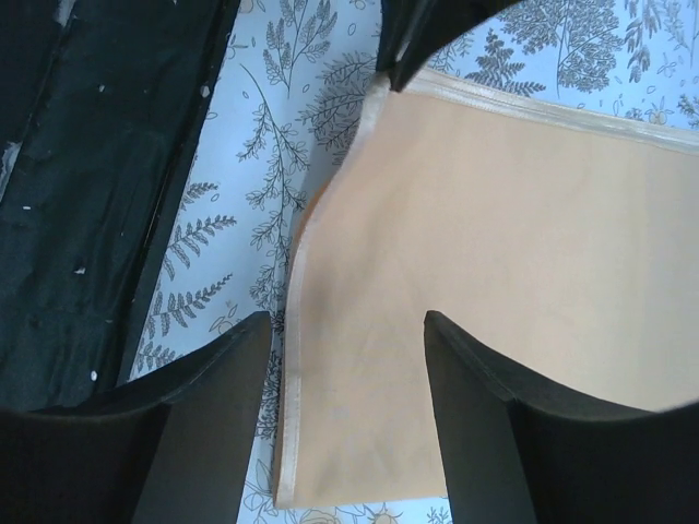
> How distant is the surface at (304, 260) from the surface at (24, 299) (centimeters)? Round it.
13 centimeters
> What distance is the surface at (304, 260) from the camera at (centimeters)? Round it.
23 centimeters
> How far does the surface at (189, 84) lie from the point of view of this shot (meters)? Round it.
0.22 meters
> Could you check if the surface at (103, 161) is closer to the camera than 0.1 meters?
no
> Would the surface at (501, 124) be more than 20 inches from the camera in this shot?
no
